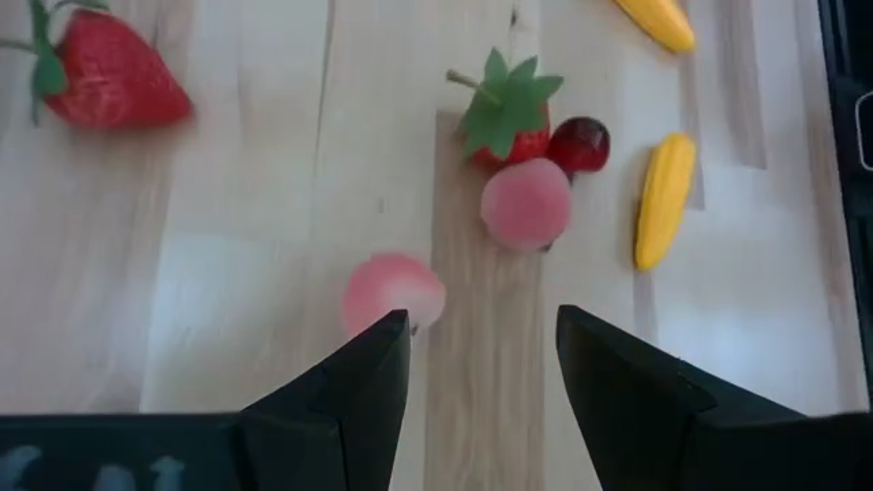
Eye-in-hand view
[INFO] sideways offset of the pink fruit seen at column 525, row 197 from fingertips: Right 0.7 inches
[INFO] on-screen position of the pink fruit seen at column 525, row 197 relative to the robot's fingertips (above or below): Above
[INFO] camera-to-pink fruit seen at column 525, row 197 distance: 6.0 inches
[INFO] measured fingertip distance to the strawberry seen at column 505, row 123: 2.9 inches
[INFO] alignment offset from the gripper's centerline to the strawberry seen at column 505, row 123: Right 0.4 inches, then up 1.8 inches
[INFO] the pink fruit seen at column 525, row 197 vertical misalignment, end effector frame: Up 0.8 inches
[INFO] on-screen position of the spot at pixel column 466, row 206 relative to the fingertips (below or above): Above
